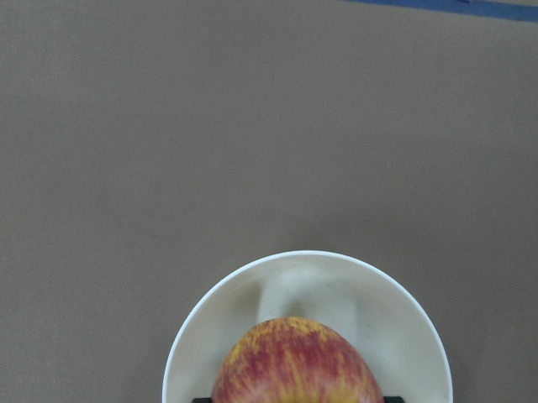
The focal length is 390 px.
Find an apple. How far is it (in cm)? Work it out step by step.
Location: (288, 360)
Edges: (224, 360), (362, 360)
Span in pixels = 362 - 224 = 138 px
Actual span ≈ 5.3 cm
Distance from the camera = focal length · actual span / span in pixels = 390 · 5.3 / 138 = 15.0 cm
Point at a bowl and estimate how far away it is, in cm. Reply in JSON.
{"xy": [337, 290], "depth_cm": 19.7}
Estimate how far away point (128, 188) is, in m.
0.215
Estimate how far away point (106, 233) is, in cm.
21.3
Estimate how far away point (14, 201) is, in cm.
21.5
